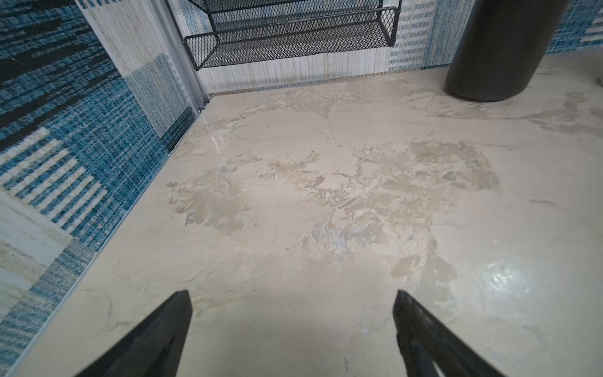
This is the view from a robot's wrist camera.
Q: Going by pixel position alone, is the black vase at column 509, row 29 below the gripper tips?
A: no
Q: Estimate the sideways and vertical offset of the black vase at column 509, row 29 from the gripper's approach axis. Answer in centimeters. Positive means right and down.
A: +27.0, -12.7
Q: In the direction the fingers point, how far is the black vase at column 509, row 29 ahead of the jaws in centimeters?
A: 24.0
